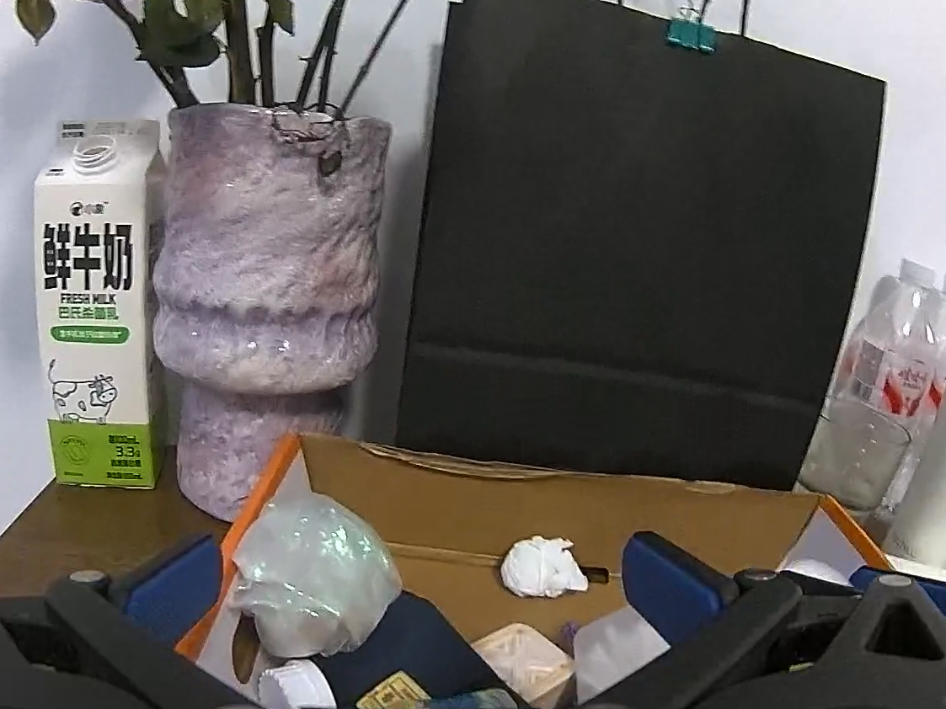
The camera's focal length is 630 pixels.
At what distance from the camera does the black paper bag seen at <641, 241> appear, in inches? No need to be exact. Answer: 12
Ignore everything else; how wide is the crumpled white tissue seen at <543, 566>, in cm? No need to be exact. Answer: 4
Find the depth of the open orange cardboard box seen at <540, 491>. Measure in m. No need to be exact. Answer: 0.34
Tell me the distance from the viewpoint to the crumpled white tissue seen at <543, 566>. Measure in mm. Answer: 331
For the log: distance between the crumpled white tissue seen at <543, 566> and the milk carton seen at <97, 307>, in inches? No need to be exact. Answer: 12
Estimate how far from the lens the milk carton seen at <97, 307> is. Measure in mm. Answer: 336
